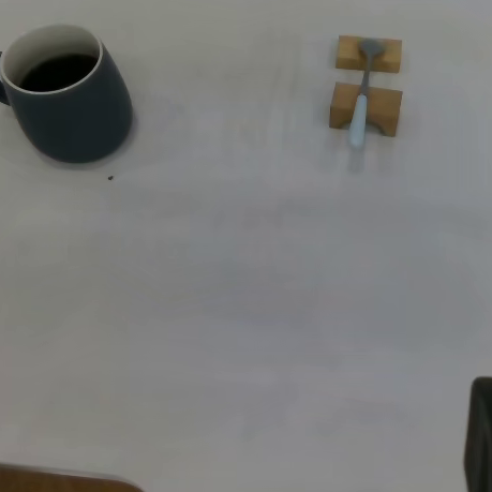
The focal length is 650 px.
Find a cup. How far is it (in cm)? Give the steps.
Location: (77, 121)
Endpoints: (17, 118), (116, 69)
Size in pixels = sqrt((116 - 17)^2 + (118 - 69)^2) = 110 px
Physical size ≈ 8.7 cm
Distance = focal length * physical size / size in pixels = 650 * 8.7 / 110 = 51.4 cm
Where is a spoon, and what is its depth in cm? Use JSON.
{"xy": [371, 48], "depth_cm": 62.6}
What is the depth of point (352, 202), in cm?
54.9
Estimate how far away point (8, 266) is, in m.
0.519
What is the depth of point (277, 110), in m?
0.597
